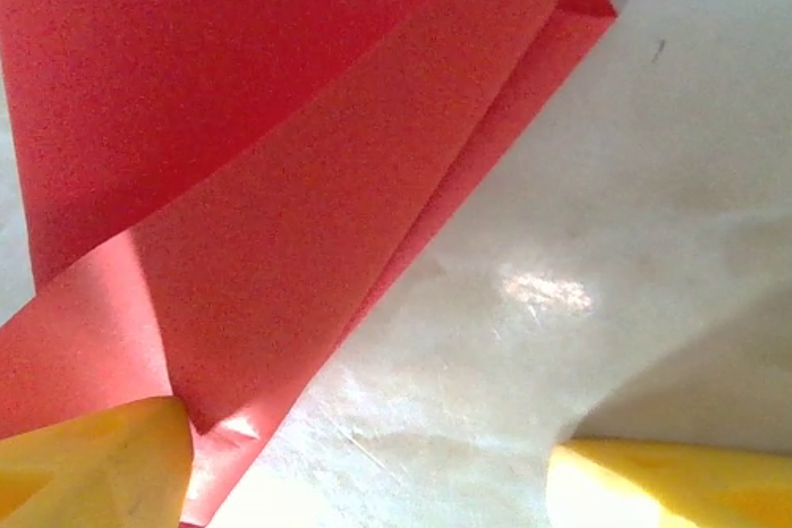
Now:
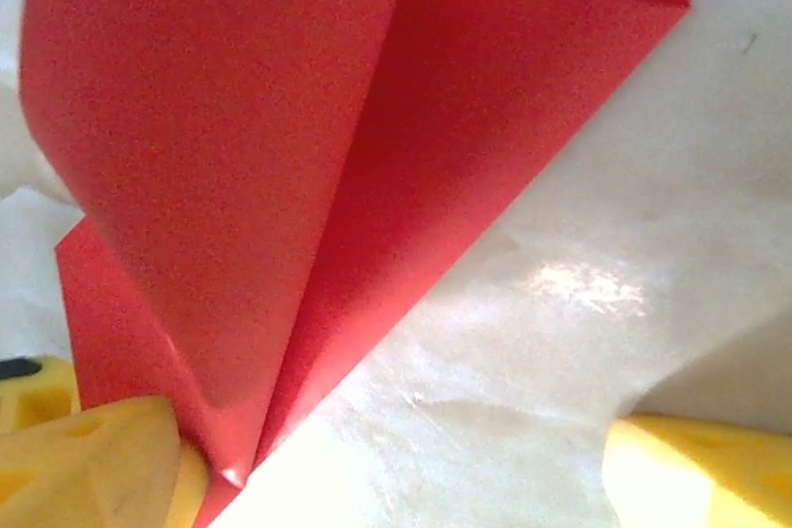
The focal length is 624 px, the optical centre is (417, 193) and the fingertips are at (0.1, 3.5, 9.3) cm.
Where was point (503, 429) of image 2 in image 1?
[445, 461]
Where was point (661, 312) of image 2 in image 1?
[593, 331]
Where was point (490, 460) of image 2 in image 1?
[435, 494]
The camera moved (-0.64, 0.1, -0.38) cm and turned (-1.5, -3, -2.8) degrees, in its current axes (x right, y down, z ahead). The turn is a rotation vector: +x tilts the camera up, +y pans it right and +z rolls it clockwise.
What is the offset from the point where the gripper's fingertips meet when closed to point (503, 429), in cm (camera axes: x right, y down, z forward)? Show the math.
Match in image 1: (445, 461)
Lens distortion: small
Corrected for the turn = (445, 461) rotated by (1.5, 3, 2.8) degrees = (465, 445)
Shift in x = 465 - 503 = -38 px
Pixels from centre = 465 - 417 = 48 px
Depth = (focal length · move right - pixels from centre · move ahead) / shift = (624 · (-0.64) - 48 · (-0.38)) / (-38) = (-399.36 - (-18.24)) / (-38) = -381.12 / (-38) = 10.0 cm
Right of the camera = (x - centre x) · depth / focal length = (503 - 417) · 10.0 / 624 = 1.4 cm
Down from the camera = (y - centre y) · depth / focal length = (429 - 193) · 10.0 / 624 = 3.8 cm
From the fingertips = (right, down, depth) - fingertips = (1.4, 3.8, 10.0) - (0.1, 3.5, 9.3) = (1.3, 0.3, 0.7) cm
Would the fingertips close on that exact spot? yes
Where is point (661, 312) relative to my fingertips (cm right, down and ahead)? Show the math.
Match in image 1: (593, 331)
Lens distortion: small
Corrected for the turn = (593, 331) rotated by (1.5, 3, 2.8) degrees = (621, 325)
Shift in x = 621 - 661 = -40 px
Pixels from centre = 621 - 417 = 204 px
Depth = (focal length · move right - pixels from centre · move ahead) / shift = (624 · (-0.64) - 204 · (-0.38)) / (-40) = (-399.36 - (-77.52)) / (-40) = -321.84 / (-40) = 8.0 cm
Right of the camera = (x - centre x) · depth / focal length = (661 - 417) · 8.0 / 624 = 3.1 cm
Down from the camera = (y - centre y) · depth / focal length = (312 - 193) · 8.0 / 624 = 1.5 cm
From the fingertips = (right, down, depth) - fingertips = (3.1, 1.5, 8.0) - (0.1, 3.5, 9.3) = (3.0, -2.0, -1.3) cm
Would the fingertips close on that exact spot? no
